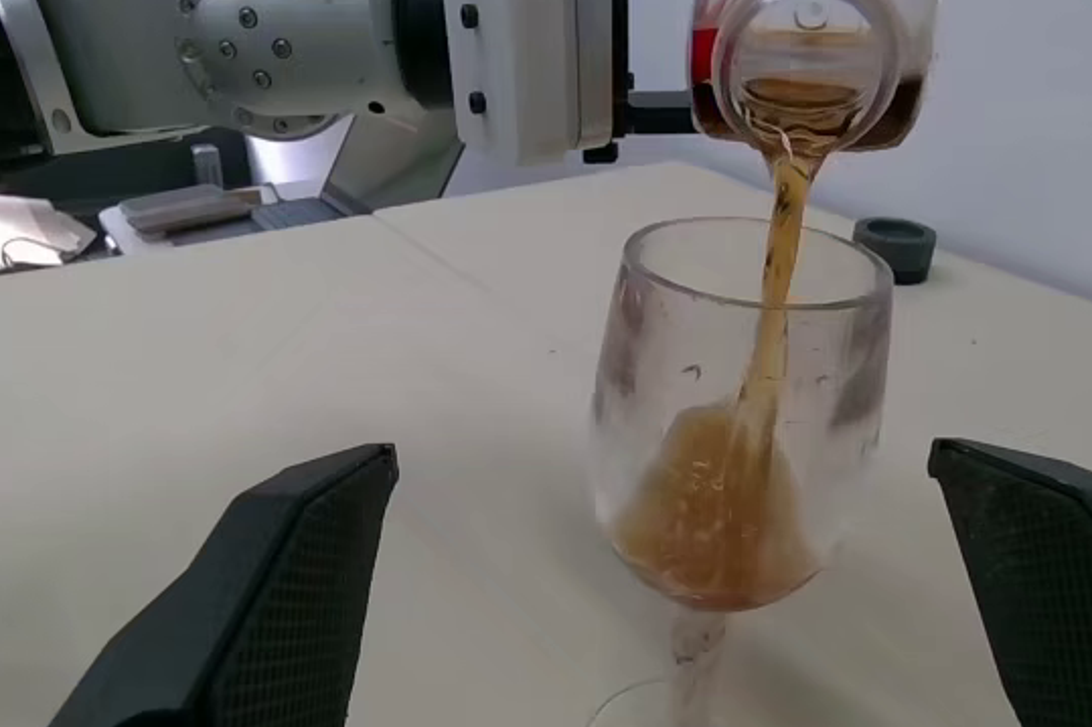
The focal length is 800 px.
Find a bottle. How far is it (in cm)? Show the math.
Location: (795, 19)
Opposite edges: (692, 41), (931, 52)
Size in the image = sqrt((931 - 692)**2 + (52 - 41)**2) = 239 px
Physical size ~ 4.7 cm
Distance = focal length * physical size / size in the image = 800 * 4.7 / 239 = 15.7 cm
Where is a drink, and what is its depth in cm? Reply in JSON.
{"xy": [710, 529], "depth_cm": 17.1}
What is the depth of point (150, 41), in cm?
23.7
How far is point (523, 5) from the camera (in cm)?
18.4
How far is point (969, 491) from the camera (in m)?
0.10
